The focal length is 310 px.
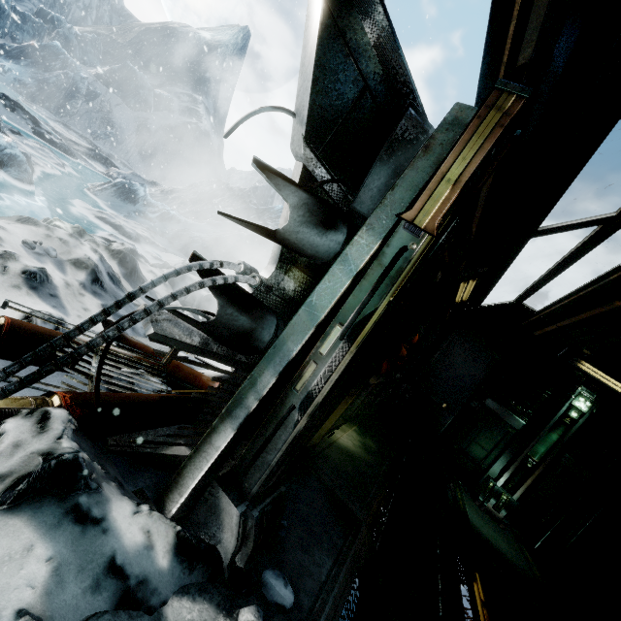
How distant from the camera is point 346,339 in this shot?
1.48 meters

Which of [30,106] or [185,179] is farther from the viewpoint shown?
[185,179]

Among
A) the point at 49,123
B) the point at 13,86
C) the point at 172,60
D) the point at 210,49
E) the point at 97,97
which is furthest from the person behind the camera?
the point at 210,49

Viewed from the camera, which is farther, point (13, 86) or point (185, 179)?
point (185, 179)

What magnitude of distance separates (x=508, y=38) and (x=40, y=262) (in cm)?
419

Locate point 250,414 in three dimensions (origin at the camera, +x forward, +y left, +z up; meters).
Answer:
(1.66, 0.32, -0.56)

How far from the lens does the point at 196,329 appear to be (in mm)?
1897

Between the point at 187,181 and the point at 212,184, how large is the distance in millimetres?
21094

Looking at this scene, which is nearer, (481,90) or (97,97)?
(481,90)

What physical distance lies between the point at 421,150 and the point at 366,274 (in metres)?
0.72

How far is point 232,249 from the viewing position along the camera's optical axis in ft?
49.4

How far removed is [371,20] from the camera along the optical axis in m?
1.46

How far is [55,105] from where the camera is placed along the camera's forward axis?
100 ft

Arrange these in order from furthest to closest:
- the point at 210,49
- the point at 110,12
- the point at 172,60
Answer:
the point at 110,12
the point at 210,49
the point at 172,60

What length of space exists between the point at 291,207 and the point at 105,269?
343 centimetres

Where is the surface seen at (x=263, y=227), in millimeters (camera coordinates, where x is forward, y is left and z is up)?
(1751, 265, 468)

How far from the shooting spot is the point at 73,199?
10.7 meters

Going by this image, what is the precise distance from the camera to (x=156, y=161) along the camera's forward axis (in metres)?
38.5

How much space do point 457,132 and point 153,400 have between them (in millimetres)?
2465

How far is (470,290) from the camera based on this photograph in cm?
463

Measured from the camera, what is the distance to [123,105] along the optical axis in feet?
124

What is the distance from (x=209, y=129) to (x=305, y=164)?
5546 centimetres

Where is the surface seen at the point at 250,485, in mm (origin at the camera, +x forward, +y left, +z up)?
(1699, 327, -958)
